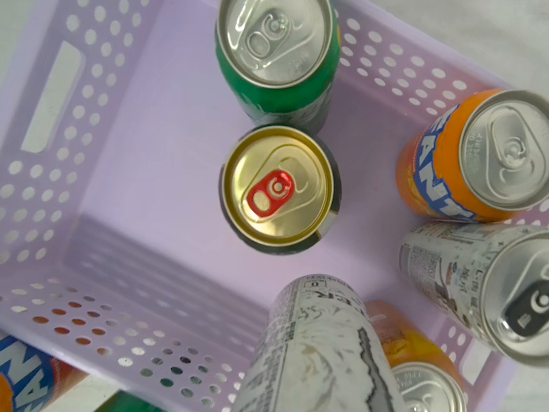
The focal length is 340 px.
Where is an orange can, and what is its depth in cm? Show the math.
Pixel: (485, 165)
Endpoints: (451, 109), (519, 213)
Apparent size = √((519 − 451)² + (213 − 109)²) = 124 px
Actual size ≈ 6.2 cm
Depth = focal length × actual size ÷ apparent size = 340 × 6.2 ÷ 124 = 17.0 cm
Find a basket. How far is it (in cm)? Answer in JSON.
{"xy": [93, 252], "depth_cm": 27.8}
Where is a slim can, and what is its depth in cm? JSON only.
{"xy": [522, 282], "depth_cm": 14.2}
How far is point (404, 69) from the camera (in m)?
0.23
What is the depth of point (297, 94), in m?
0.17
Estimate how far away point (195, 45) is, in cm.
26.9
